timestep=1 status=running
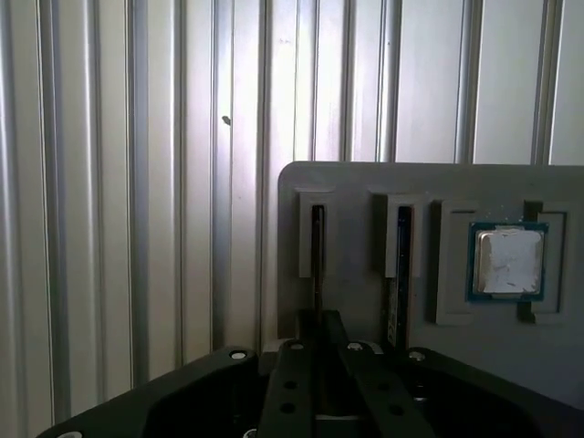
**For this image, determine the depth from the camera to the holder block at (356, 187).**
around 0.167 metres

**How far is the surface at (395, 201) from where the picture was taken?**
around 0.149 metres

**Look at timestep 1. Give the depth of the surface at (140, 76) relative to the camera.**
around 0.169 metres

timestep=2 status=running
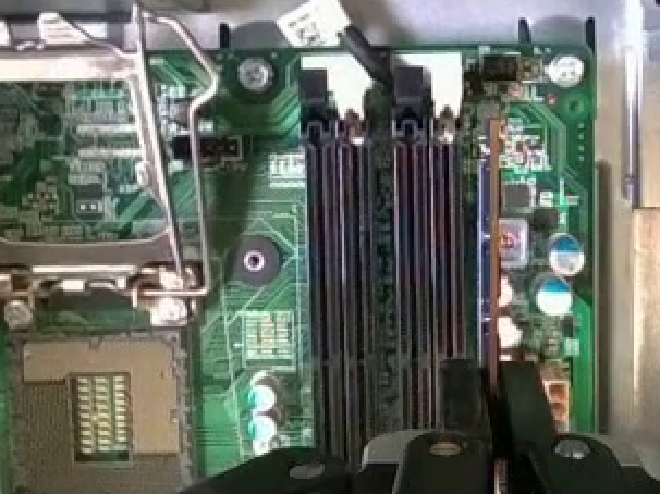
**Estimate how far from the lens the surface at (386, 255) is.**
around 0.199 metres

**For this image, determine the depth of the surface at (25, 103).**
around 0.204 metres

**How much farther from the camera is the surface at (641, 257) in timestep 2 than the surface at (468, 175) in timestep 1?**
0.042 metres

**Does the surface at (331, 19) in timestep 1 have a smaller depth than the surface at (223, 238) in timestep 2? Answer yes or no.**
yes

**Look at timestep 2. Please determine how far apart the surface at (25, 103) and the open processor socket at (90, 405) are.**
around 0.073 metres

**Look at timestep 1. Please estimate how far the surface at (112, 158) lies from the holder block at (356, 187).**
around 0.117 metres

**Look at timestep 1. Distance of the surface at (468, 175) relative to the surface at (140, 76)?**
around 0.162 metres

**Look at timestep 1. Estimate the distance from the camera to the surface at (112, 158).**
around 0.172 metres

